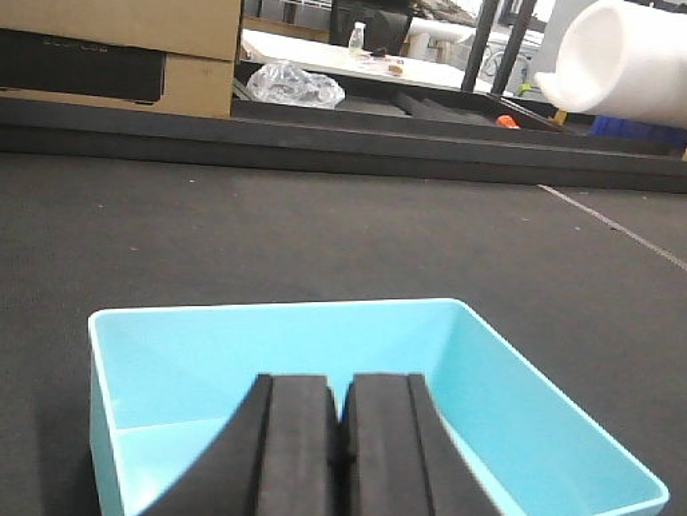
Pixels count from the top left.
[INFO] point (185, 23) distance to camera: 42 in
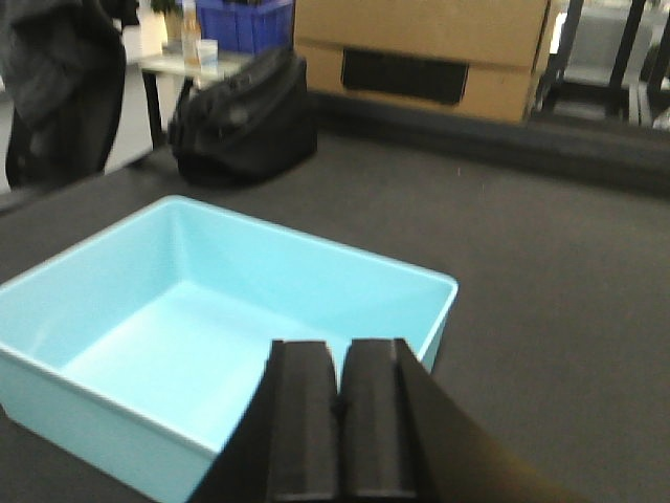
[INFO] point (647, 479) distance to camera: 17 in
